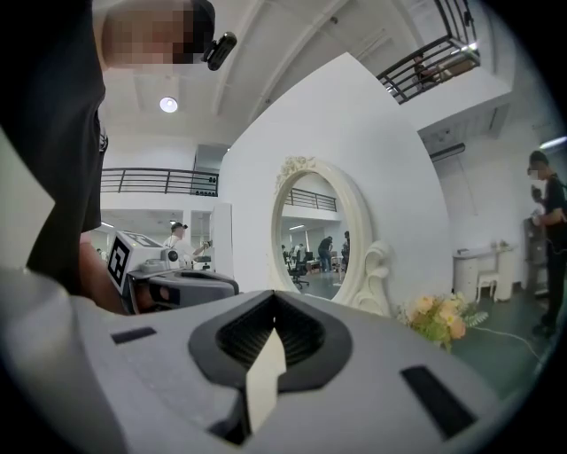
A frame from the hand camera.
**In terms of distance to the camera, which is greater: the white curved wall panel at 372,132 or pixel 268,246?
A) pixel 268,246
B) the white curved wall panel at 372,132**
A

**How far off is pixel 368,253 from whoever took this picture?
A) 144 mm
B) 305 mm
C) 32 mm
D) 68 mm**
B

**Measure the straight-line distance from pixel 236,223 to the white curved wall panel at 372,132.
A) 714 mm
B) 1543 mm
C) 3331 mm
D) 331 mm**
B

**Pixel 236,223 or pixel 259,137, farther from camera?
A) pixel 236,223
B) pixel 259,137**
A

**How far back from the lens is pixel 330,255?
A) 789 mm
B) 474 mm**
B

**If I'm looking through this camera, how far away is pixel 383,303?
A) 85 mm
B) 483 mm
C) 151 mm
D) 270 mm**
D

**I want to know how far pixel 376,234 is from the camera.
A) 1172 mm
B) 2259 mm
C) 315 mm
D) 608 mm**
C

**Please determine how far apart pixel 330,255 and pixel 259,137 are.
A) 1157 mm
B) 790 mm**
A

